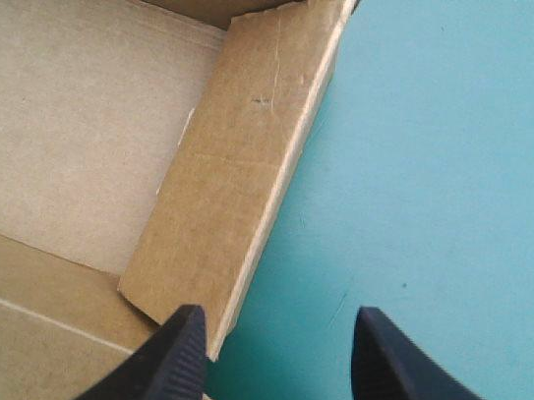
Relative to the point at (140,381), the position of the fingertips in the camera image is higher.
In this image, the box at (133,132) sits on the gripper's left.
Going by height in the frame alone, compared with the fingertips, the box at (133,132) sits higher.
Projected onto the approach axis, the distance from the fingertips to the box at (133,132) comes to 207 mm.
